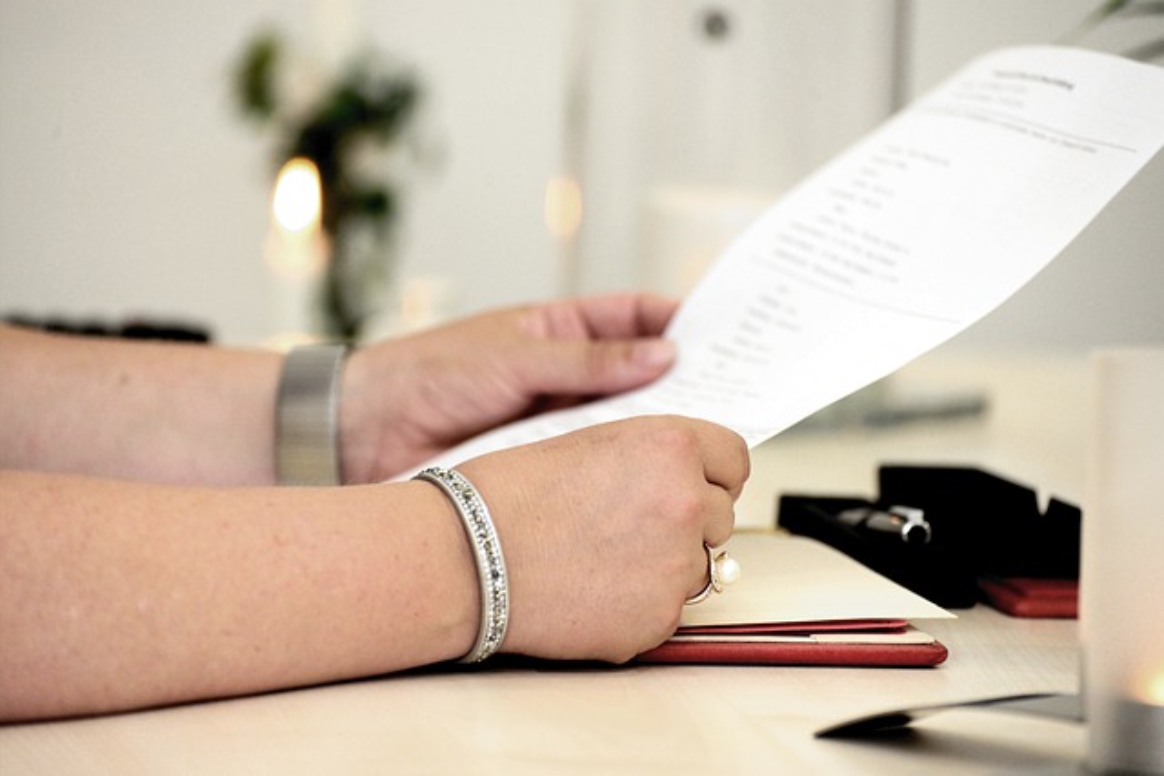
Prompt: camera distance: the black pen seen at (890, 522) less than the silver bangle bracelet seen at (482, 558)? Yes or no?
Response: No.

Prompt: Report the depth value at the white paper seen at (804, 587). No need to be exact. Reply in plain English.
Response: Measured from the camera, the white paper seen at (804, 587) is 73 cm away.

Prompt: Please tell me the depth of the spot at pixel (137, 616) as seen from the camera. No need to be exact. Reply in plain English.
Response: The spot at pixel (137, 616) sits 63 cm from the camera.

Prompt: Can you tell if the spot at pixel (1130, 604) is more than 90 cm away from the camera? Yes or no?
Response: No.

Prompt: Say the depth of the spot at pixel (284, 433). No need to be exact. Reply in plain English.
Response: The distance from the camera to the spot at pixel (284, 433) is 98 cm.

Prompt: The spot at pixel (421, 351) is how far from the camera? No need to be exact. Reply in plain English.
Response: The distance between the lens and the spot at pixel (421, 351) is 100 cm.

